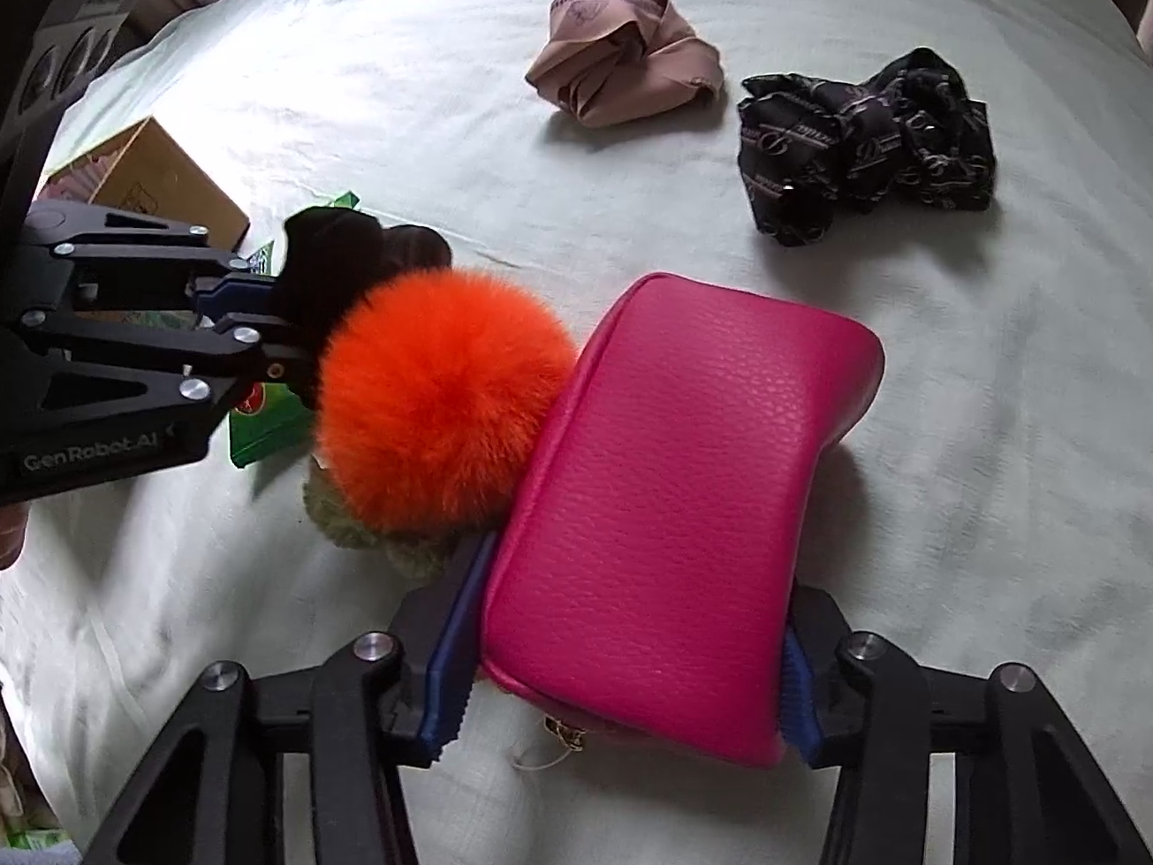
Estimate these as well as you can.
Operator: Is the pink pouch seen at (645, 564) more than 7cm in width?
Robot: no
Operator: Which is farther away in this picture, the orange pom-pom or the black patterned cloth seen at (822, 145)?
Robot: the black patterned cloth
